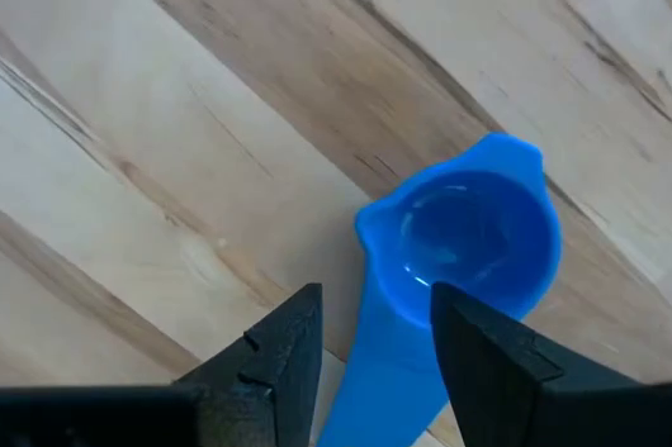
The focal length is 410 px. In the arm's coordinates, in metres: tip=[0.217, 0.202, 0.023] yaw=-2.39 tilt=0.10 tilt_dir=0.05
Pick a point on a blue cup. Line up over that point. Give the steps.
Blue cup: at (468, 247)
Spot straight below the gripper: (381, 283)
Gap right in the picture ≈ 0.027 m
Gap up in the picture ≈ 0.006 m
Picture right, in the arm's axes = (cos(yaw), sin(yaw)) = (cos(-2.39), sin(-2.39)) = (-0.731, -0.683)
Picture up, in the arm's axes = (-sin(yaw), cos(yaw)) = (0.683, -0.731)
Move = gap right · picture right + gap up · picture up = 0.027 · (-0.731, -0.683) + 0.006 · (0.683, -0.731) = (-0.016, -0.023) m
Goal = tip + move = (0.217, 0.202) + (-0.016, -0.023) = (0.201, 0.179) m
Length of the move = √((-0.016)² + (-0.023)²) = 0.028 m
Already lined up (within 0.02 m)? 0.028 ≥ 0.02, so no
